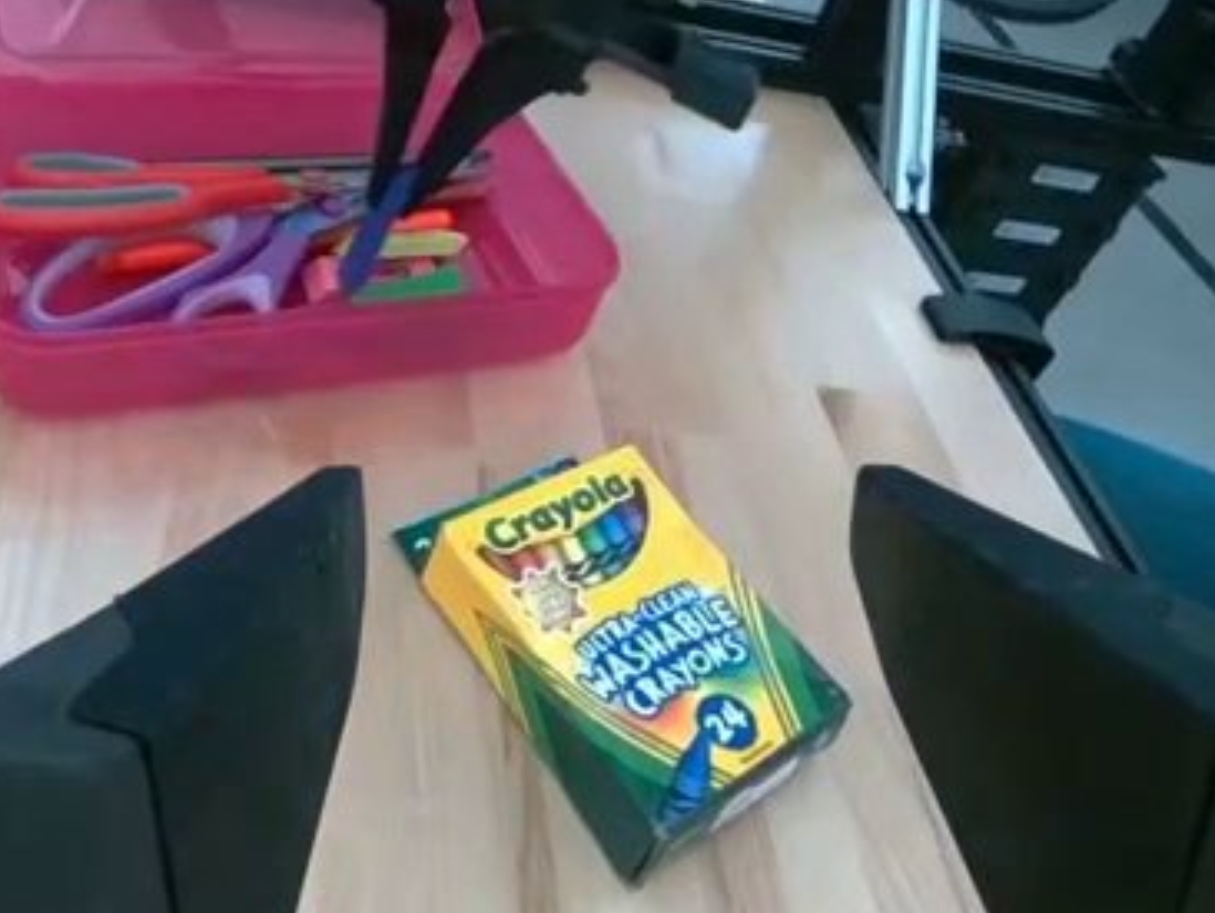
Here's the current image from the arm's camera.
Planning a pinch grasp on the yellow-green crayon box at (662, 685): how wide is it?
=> Something like 4.0 in.
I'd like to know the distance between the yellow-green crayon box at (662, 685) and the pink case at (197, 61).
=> Approximately 11.8 in.
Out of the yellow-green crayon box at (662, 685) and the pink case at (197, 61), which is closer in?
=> The yellow-green crayon box is nearer.
